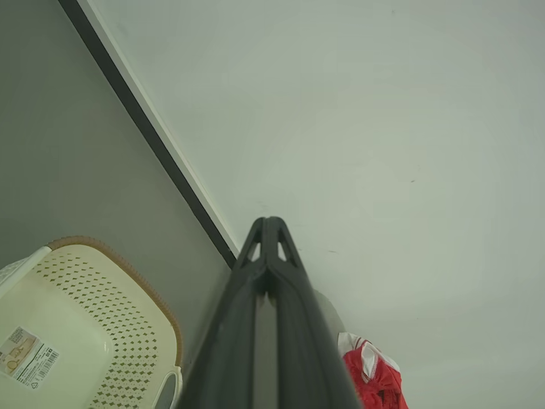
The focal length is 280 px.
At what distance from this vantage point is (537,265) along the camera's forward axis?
744 millimetres

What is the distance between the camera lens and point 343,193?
70.2 centimetres

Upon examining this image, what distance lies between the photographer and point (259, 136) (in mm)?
642

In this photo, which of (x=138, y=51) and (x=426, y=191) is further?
(x=426, y=191)

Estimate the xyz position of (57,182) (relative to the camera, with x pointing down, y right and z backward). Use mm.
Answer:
(-39, -379, -466)

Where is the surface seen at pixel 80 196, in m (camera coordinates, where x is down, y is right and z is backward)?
(-0.015, -0.359, -0.500)

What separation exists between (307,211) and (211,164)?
0.281 metres

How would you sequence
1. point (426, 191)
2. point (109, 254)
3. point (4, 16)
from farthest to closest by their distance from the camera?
point (426, 191)
point (4, 16)
point (109, 254)

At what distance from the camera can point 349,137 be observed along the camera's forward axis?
62.3cm

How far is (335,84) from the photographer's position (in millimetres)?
565

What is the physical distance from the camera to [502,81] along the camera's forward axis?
0.525 meters

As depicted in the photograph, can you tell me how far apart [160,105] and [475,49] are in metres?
0.640

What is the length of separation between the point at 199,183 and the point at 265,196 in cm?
17.9

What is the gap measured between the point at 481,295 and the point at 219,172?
2.873 feet

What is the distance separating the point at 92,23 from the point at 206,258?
616 millimetres

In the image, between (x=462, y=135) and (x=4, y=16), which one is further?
(x=462, y=135)

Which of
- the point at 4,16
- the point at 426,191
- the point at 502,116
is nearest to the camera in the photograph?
the point at 4,16

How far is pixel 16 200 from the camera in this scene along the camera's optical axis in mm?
397

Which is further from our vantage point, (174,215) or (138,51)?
(174,215)

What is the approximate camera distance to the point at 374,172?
0.662m

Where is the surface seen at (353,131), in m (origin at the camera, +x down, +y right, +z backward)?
(-0.160, 0.179, -0.613)

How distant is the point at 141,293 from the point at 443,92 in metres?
0.669

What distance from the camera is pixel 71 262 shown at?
0.369m
